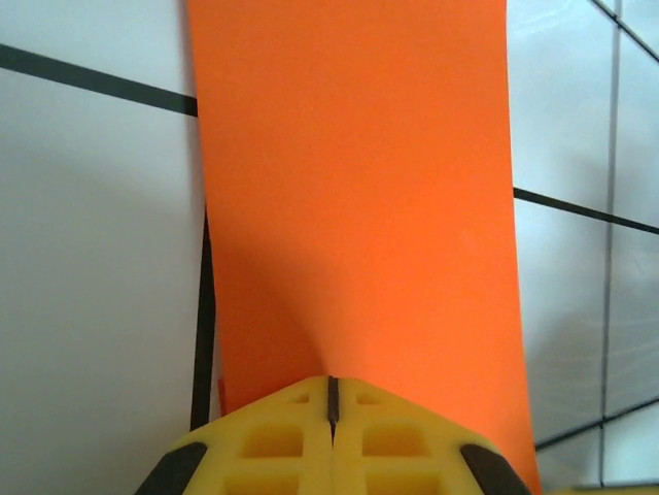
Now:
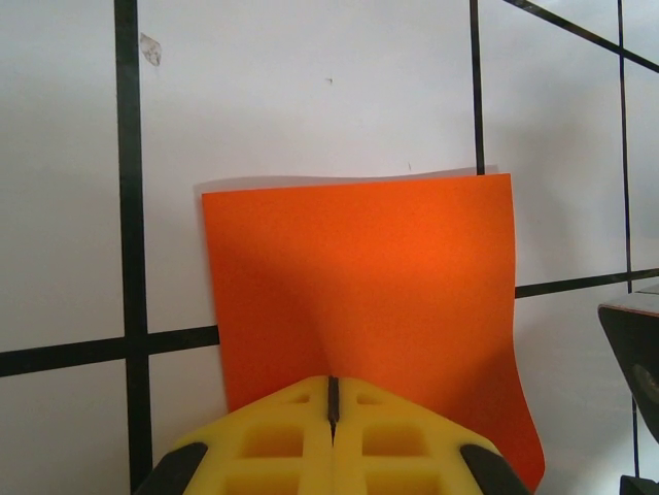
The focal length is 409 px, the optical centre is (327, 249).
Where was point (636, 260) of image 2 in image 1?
[617, 207]
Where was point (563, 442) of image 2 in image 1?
[546, 342]
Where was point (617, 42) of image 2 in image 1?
[615, 13]
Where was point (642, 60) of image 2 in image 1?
[633, 36]
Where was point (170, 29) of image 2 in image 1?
out of view
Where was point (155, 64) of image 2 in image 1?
out of view
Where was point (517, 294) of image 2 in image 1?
[518, 195]
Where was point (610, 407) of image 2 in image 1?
[585, 328]
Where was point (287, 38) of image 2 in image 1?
out of view
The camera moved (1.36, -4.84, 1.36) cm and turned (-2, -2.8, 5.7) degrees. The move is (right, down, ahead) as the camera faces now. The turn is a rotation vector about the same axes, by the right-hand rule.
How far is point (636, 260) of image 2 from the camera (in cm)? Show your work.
Same point in image 1: (617, 207)
Lens distortion: small
Without the rotation = (617, 207) rotated by (2, 2.8, -5.7) degrees = (643, 160)
Shift in y = 160 - 260 = -100 px
Pixels from centre = 160 - 249 = -89 px
Depth = (focal length × move down - pixels from centre × move ahead) / shift = (409 × (-4.84) - (-89) × 1.36) / (-100) = (-1979.56 - (-121.04)) / (-100) = -1858.52 / (-100) = 18.6 cm
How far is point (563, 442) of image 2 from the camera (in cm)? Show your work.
Same point in image 1: (546, 342)
Lens distortion: small
Without the rotation = (546, 342) rotated by (2, 2.8, -5.7) degrees = (579, 306)
Shift in y = 306 - 442 = -136 px
Pixels from centre = 306 - 249 = 57 px
Depth = (focal length × move down - pixels from centre × move ahead) / shift = (409 × (-4.84) - 57 × 1.36) / (-136) = (-1979.56 - 77.52) / (-136) = -2057.08 / (-136) = 15.1 cm
